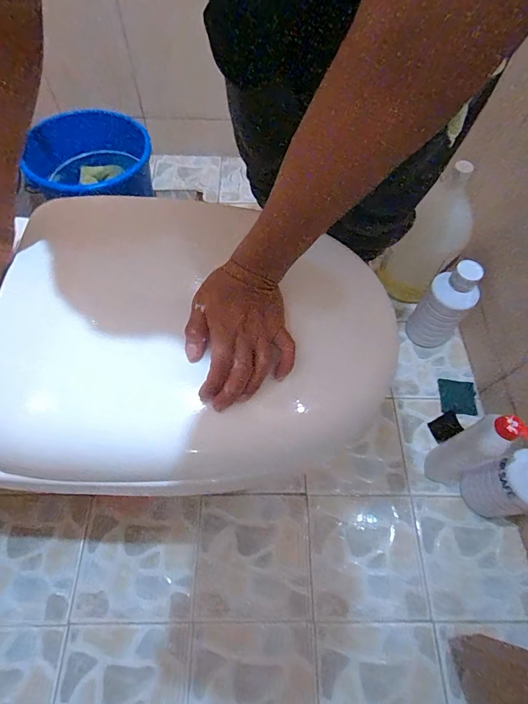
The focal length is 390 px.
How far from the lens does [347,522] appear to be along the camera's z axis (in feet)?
2.269

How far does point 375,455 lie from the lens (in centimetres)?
74.3

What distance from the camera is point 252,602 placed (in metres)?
0.633

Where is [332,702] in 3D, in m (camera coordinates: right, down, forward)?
(0.101, 0.520, 0.573)

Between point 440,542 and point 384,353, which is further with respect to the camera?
point 384,353

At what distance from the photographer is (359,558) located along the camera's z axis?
0.662 meters

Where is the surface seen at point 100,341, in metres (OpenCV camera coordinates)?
(-0.175, -0.011, 0.412)

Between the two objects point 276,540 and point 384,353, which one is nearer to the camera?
point 276,540

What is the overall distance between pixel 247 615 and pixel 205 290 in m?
0.556

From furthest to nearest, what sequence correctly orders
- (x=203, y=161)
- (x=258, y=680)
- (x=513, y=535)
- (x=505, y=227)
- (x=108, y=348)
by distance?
(x=203, y=161) > (x=505, y=227) > (x=513, y=535) > (x=258, y=680) > (x=108, y=348)

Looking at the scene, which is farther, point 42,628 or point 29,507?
point 29,507

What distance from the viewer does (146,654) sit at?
1.959 ft

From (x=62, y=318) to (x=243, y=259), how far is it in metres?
0.202

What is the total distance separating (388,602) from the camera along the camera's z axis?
24.86 inches

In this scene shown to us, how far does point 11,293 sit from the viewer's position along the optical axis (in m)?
0.374

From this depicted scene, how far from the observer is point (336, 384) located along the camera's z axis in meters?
0.803

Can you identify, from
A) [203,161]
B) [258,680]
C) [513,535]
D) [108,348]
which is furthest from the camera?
[203,161]

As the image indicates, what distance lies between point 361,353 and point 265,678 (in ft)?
1.896

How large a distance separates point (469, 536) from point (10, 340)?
2.428 ft

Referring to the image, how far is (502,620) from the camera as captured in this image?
1.948 ft

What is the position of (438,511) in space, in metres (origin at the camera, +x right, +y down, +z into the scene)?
(0.312, 0.286, 0.690)

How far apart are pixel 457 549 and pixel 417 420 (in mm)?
230

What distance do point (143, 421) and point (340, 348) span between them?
0.511m
